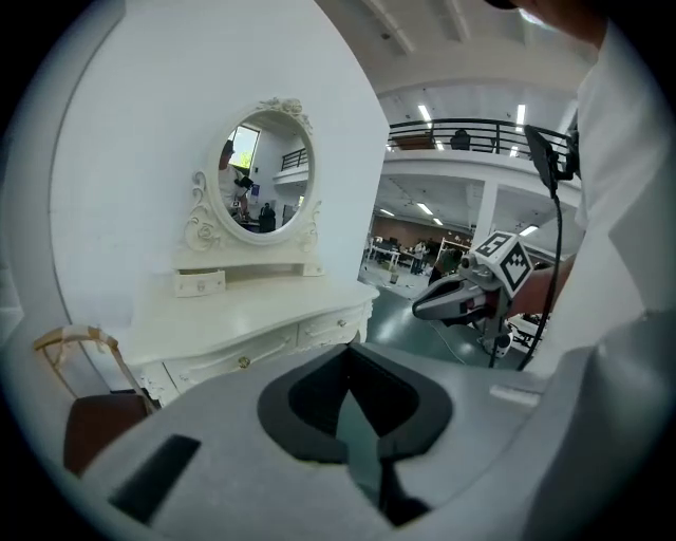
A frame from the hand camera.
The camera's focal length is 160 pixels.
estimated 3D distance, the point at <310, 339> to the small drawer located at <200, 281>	0.4 meters
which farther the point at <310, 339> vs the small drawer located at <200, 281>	The point at <310, 339>
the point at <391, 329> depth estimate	2.0 meters
